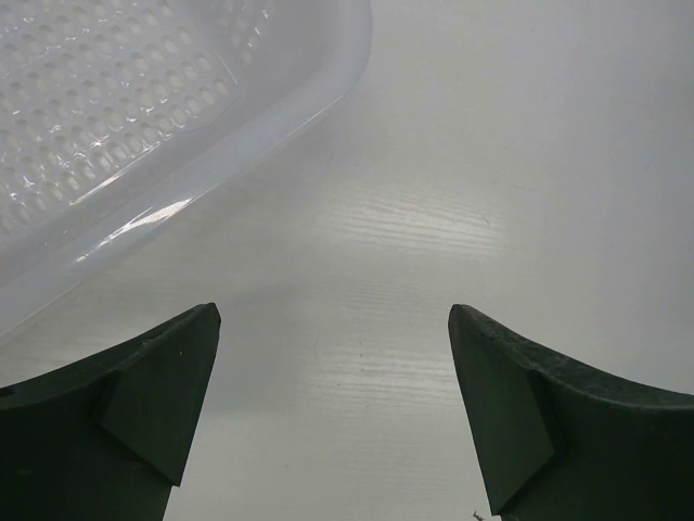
(1) What is the distance between the camera and the spot at [569, 33]? No need to be exact. Answer in a sentence.
Solution: It's 12 in away.
(2) How far from the camera would you say the spot at [209, 99] is? No need to be exact. Answer in a sentence.
Solution: The camera is 9 in from the spot at [209, 99].
(3) Camera-to-spot at [676, 416] range? No need to be exact. Answer in a sentence.
Solution: I'd say 2 in.
(4) Guess how far the spot at [317, 446] is from the lens. No need to be exact. Answer in a sentence.
Solution: It's about 11 in away.
(5) Work out how far the spot at [569, 33] is from the spot at [405, 420]. No need to be exact. Answer in a sentence.
Solution: My estimate is 12 in.
